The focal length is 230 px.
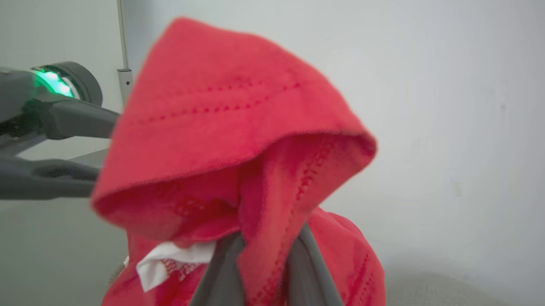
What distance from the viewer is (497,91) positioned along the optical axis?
356 mm

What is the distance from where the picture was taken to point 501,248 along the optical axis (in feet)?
1.273

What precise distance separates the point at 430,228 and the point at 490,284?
155mm

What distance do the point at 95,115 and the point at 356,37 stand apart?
1.660 ft

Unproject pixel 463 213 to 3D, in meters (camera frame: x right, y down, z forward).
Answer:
(0.378, 0.118, 0.421)

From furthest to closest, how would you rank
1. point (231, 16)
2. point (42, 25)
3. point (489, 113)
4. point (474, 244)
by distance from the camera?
point (231, 16) → point (42, 25) → point (474, 244) → point (489, 113)

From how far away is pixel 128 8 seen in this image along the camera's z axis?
745 millimetres

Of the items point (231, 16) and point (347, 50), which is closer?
point (347, 50)

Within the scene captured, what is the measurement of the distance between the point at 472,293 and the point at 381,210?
0.253m

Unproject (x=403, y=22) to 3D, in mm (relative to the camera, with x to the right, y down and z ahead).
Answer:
(239, -240, 422)

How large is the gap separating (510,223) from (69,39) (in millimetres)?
1044

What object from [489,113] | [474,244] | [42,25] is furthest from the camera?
[42,25]

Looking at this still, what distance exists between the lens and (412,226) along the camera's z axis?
1.609 feet

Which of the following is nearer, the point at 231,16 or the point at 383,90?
the point at 383,90

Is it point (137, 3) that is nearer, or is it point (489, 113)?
point (489, 113)

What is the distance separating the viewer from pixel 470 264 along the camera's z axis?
1.402 ft

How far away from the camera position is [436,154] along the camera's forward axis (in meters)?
0.434

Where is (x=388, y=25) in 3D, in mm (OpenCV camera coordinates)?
(220, -243, 439)

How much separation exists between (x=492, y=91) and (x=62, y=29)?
0.906m

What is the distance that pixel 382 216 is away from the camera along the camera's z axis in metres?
0.532

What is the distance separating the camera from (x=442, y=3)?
1.240 ft

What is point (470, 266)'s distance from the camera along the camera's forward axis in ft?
1.405

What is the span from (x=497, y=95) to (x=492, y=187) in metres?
0.162
